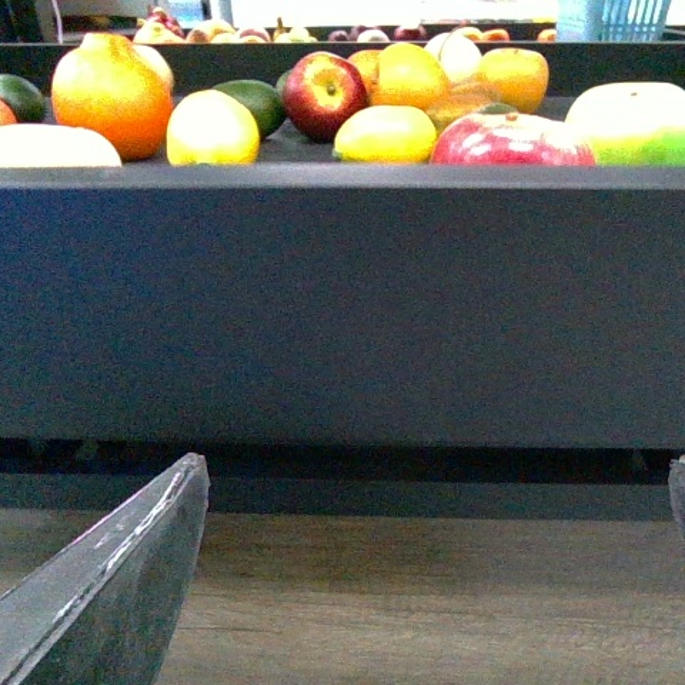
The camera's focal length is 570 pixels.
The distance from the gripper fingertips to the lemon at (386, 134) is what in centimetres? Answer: 35.1
